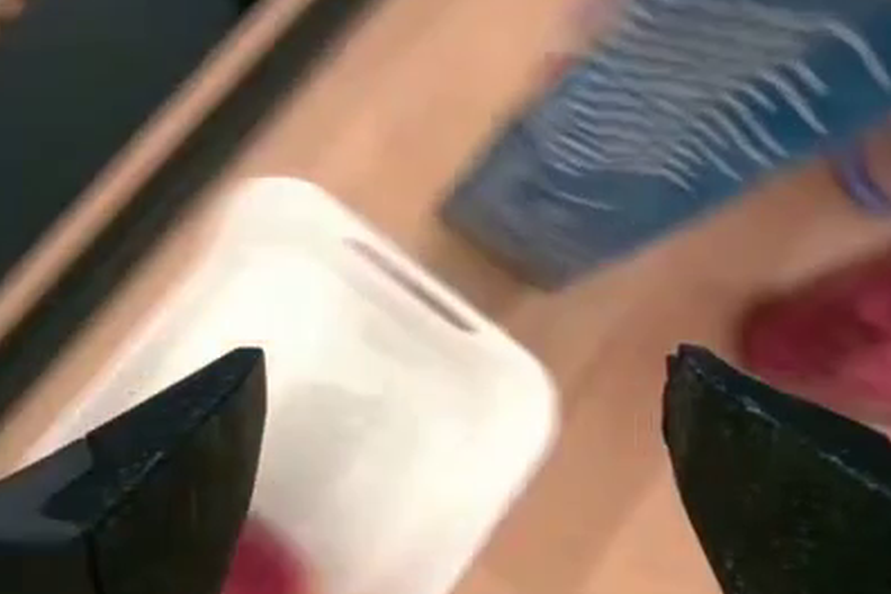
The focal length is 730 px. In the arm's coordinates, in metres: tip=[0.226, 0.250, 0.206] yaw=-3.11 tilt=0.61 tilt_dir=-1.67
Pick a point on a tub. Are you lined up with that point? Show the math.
Tub: at (336, 397)
Going straight down, the gripper lands at: (370, 416)
Gap right in the image ≈ -0.015 m
Gap up in the image ≈ 0.007 m
Image right, in the arm's axes = (cos(yaw), sin(yaw)) = (cos(-3.11), sin(-3.11)) = (-1.000, -0.032)
Image up, in the arm's axes = (-sin(yaw), cos(yaw)) = (0.032, -1.000)
Move = gap right * image right + gap up * image up = -0.015 * (-1.000, -0.032) + 0.007 * (0.032, -1.000) = (0.015, -0.007) m
New position = tip + move = (0.226, 0.250) + (0.015, -0.007) = (0.241, 0.243) m
Distance to move = sqrt(0.015^2 + (-0.007)^2) = 0.017 m
Lined up (within 0.02 m)? 0.017 < 0.02, so yes
